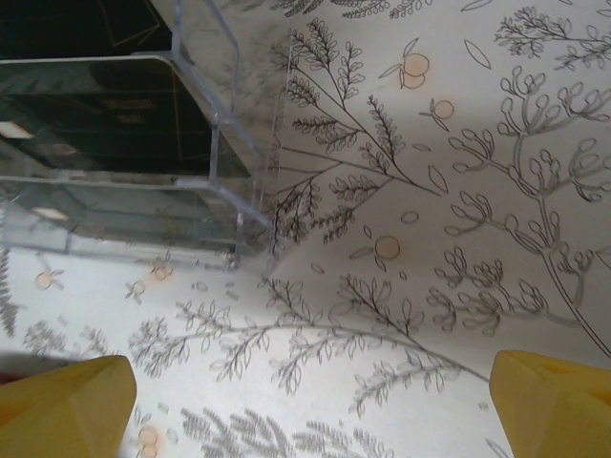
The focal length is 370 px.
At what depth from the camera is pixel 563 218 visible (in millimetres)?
127

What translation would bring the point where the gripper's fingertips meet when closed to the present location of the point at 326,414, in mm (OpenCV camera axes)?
(6, 36, 49)

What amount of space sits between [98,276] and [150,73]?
11.7 cm

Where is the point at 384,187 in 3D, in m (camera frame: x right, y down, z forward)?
(0.029, -0.016, 0.141)

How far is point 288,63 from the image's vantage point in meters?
0.151

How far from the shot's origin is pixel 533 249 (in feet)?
0.421

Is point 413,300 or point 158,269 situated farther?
point 158,269

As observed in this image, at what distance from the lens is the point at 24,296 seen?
0.177m

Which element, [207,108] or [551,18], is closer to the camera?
[207,108]

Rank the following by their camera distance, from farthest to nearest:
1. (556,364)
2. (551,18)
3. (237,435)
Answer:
(237,435) > (551,18) > (556,364)

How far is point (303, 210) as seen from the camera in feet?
0.484

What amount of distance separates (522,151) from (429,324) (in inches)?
2.76

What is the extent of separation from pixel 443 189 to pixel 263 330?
0.290 ft

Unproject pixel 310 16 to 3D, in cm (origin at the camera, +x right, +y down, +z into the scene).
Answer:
(0.1, -8.6, 14.9)

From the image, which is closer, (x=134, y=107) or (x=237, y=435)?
(x=134, y=107)

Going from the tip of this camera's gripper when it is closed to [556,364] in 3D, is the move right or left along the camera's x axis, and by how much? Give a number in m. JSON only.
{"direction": "right", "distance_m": 0.053}

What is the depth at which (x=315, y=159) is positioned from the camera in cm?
14.7

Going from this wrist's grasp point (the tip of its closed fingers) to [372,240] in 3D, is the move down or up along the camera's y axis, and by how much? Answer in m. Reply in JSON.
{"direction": "up", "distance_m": 0.031}

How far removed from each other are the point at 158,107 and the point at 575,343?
150mm

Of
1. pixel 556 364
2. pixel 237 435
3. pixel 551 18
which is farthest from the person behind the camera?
pixel 237 435

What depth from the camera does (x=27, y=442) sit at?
60 mm

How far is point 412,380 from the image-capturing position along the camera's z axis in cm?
13.6

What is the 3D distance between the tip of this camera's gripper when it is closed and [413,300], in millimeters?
58

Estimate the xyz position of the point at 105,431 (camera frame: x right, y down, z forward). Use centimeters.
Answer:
(-4.5, 4.5, 8.2)

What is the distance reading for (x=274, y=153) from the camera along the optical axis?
0.151 m

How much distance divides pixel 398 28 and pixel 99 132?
0.370 feet

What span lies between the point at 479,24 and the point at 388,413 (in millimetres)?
147
